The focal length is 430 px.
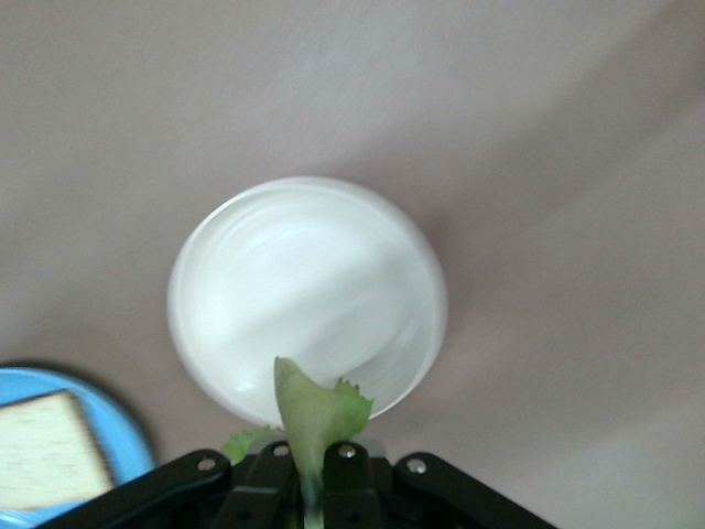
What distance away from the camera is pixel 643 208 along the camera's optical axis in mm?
309

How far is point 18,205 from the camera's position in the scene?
1.052 ft

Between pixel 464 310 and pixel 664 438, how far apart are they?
21.8 centimetres

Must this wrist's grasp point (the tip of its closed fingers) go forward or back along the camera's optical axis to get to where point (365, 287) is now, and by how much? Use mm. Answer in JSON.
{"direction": "forward", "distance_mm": 165}

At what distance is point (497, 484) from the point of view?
1.263ft

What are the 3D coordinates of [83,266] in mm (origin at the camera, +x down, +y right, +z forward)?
(0, -214, 333)

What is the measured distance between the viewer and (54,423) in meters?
0.350

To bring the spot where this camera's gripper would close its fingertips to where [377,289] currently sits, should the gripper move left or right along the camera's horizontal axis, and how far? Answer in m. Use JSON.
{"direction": "right", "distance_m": 0.028}

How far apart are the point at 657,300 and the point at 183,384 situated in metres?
0.390

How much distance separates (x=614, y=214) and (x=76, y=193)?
399 mm

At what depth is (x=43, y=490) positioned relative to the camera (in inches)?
14.40

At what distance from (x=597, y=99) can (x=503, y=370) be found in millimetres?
214

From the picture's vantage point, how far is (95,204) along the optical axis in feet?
1.046

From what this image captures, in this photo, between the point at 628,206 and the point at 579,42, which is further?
the point at 628,206

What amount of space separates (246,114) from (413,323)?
197 millimetres

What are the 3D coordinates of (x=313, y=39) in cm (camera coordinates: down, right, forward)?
(-15.2, -2.8, 28.3)

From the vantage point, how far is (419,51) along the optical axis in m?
0.283

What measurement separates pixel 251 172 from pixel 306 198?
0.152 ft

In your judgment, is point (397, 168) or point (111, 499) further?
point (397, 168)

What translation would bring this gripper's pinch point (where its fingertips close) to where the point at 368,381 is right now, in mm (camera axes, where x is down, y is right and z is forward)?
(34, 22, 182)

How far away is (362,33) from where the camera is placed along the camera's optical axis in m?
0.281

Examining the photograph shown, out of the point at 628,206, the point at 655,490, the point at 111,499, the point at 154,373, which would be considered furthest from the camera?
the point at 655,490

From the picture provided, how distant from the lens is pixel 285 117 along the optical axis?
0.298m

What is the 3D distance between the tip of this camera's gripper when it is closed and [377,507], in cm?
7.6

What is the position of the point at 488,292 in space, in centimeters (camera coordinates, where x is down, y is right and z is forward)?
(2.0, 10.4, 33.1)

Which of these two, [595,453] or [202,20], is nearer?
[202,20]

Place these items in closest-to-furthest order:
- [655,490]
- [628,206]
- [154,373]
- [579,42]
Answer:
1. [579,42]
2. [628,206]
3. [154,373]
4. [655,490]
